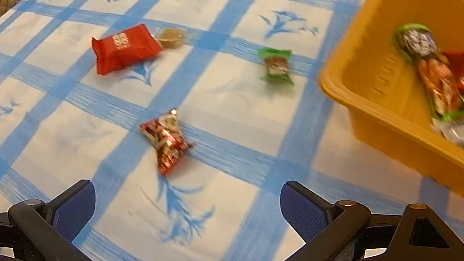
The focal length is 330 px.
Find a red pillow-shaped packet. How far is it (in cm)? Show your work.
Position in the image: (125, 54)
Edges: (95, 57), (156, 40)
Span in the image = √((156 − 95)² + (57 − 40)²) = 63 px
Physical span ≈ 6.5 cm
Depth = focal length × physical span / span in the image = 330 × 6.5 / 63 = 34.0 cm
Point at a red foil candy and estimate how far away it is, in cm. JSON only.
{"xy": [167, 139], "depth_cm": 24.8}
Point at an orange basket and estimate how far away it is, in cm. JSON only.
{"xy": [356, 75], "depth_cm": 21.8}
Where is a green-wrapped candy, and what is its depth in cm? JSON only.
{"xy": [276, 65], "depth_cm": 28.0}
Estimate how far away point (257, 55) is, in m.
0.31
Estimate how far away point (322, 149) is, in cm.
23.4
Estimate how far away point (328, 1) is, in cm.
34.7
